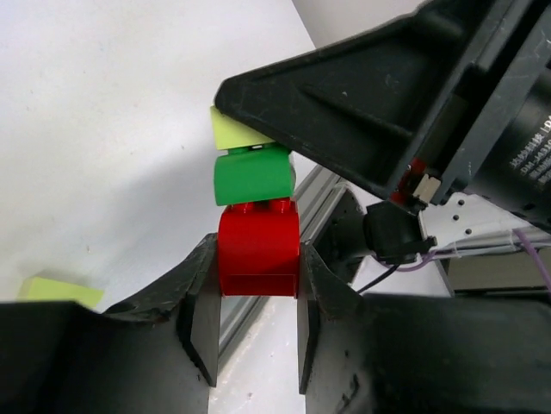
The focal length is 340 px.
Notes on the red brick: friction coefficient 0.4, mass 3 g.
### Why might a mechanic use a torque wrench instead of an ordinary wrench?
A torque wrench lets the mechanic tighten a bolt to a set amount of torque.

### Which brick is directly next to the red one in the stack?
The green brick

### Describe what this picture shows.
A gripper's dark jaws hold a red toy brick joined to a green one and a yellow-green one, with another black gripper-like part reaching in from the upper right above a white surface.

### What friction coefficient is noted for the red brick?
The red brick's noted friction coefficient is 0.4.

### Of the surface at (171, 266) and the red brick at pixel (256, 246), which lies nearer to the camera?
red brick at pixel (256, 246)

### Is the surface at (18, 183) more than 10cm from where the picture was taken?
Yes

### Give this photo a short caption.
Toy bricks between robot grippers

### From the camera, how far is the surface at (240, 17) (centimetres)? Roughly is fine. Just the number.
49

### Is the surface at (257, 210) set back farther from the camera than the surface at (205, 208)?
No

